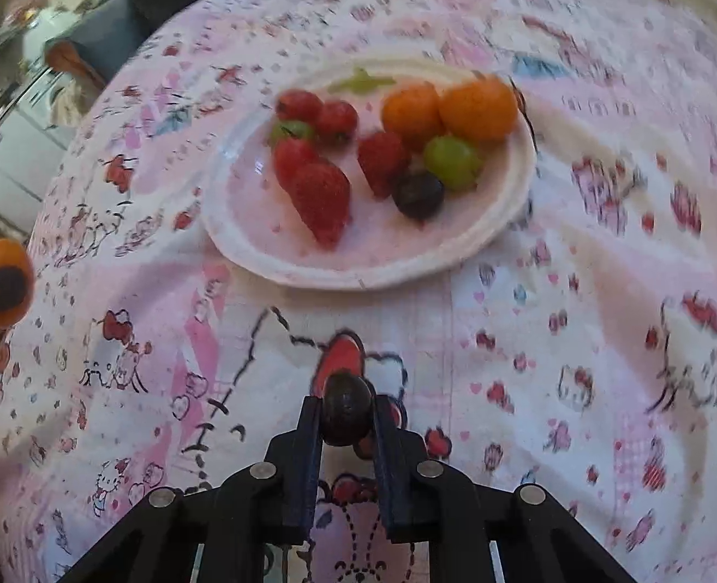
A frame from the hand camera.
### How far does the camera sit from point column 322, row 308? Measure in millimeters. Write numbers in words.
one hundred fifty-nine millimetres

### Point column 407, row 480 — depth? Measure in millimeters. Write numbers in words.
seventy-two millimetres

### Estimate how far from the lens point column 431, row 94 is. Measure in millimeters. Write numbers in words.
one hundred seventy-two millimetres

